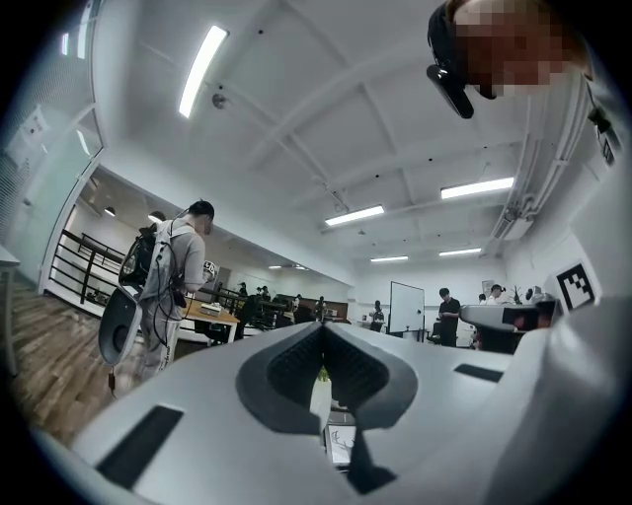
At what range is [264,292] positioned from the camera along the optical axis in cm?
466.3

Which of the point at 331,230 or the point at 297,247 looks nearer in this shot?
the point at 297,247

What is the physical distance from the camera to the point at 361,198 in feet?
10.954

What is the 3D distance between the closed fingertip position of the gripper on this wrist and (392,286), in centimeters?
274.4

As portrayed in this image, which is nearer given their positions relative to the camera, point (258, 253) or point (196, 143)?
point (196, 143)

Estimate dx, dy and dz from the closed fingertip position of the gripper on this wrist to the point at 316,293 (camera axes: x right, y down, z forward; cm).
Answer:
(-9.3, 156.8, 543.1)

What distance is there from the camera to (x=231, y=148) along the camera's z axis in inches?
95.58

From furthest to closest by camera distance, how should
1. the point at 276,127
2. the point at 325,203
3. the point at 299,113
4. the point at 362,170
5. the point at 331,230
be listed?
the point at 331,230
the point at 325,203
the point at 362,170
the point at 276,127
the point at 299,113

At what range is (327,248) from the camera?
4703mm

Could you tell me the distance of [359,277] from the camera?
18.670 ft

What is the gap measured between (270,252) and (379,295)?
404.2 cm

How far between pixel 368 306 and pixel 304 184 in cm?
454.3

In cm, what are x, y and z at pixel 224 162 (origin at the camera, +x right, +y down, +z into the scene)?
(-197.5, -187.3, 254.8)

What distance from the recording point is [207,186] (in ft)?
7.603

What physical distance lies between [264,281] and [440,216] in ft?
18.372

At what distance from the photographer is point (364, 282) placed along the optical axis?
5.506 meters

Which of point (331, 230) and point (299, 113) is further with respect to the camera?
point (331, 230)

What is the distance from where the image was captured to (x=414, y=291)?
272.7 centimetres

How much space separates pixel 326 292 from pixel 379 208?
158.15 inches

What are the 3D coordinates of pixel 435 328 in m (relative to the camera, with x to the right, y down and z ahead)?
(3.740, 2.495, 3.702)

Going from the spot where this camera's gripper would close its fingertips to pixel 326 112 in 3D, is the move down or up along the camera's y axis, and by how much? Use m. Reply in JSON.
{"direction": "up", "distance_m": 2.249}

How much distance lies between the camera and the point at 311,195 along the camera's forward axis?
336.9cm

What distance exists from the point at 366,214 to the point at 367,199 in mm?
977

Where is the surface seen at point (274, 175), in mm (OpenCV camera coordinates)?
(-1015, -1733, 3091)

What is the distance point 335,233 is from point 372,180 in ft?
6.944

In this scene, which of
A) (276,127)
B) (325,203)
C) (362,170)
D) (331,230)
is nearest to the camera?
(276,127)

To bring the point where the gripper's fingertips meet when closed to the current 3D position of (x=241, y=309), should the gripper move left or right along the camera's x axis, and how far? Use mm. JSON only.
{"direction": "left", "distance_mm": 1269}
